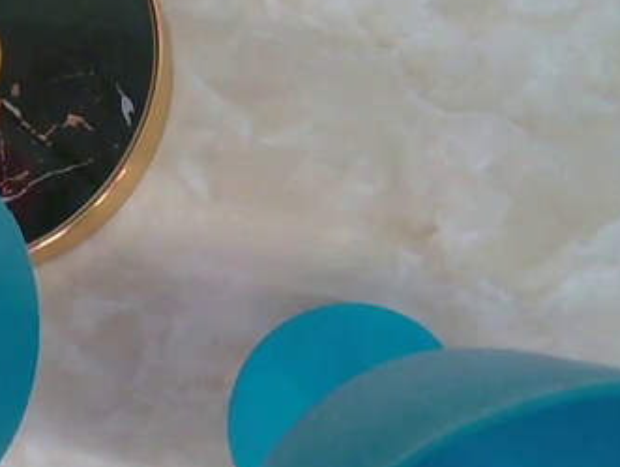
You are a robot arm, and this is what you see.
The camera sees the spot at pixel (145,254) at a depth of 27 centimeters.
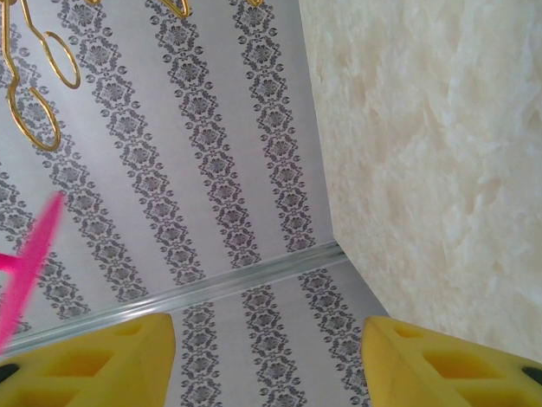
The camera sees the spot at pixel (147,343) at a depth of 7 centimeters.
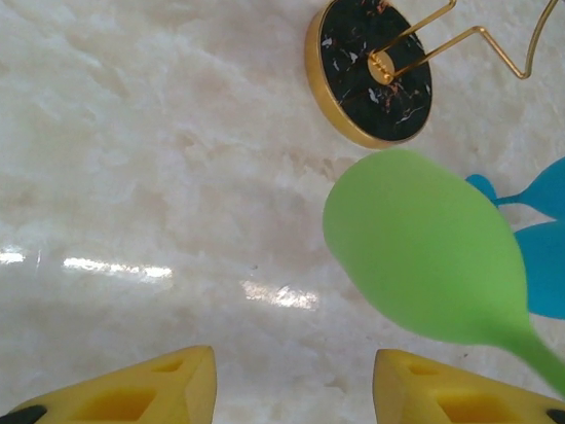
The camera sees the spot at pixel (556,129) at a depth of 61 centimeters.
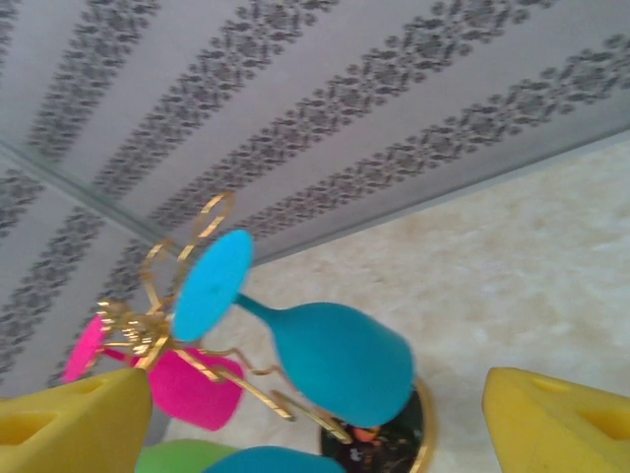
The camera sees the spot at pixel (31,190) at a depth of 80 centimeters.
